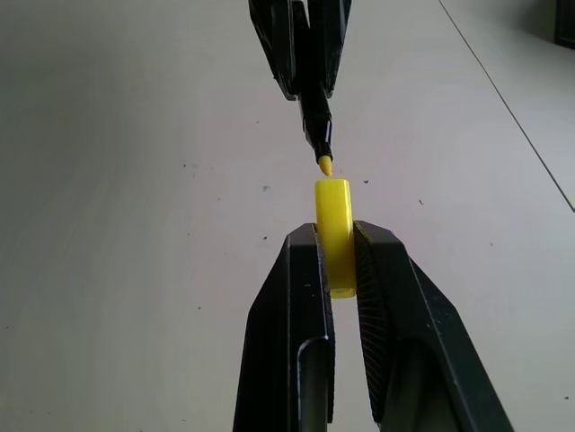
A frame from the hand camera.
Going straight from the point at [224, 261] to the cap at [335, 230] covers 12.1 centimetres.
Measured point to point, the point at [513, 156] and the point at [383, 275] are 26.0 centimetres apart.
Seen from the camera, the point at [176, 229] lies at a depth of 21.3 centimetres.
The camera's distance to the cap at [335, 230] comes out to 9.5 centimetres.
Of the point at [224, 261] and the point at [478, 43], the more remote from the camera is the point at [478, 43].
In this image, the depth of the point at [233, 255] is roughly 20.7 centimetres.
